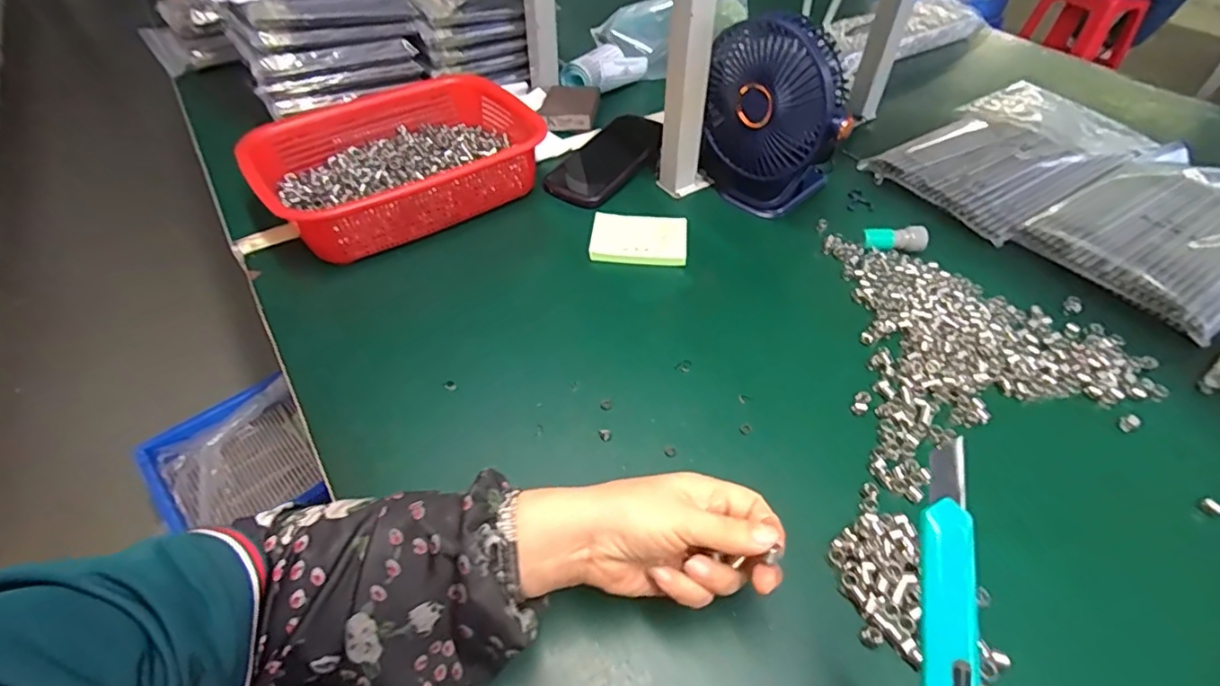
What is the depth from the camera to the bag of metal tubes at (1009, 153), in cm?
68.6
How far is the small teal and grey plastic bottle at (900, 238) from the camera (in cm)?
57.8
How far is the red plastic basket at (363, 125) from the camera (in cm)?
62.4
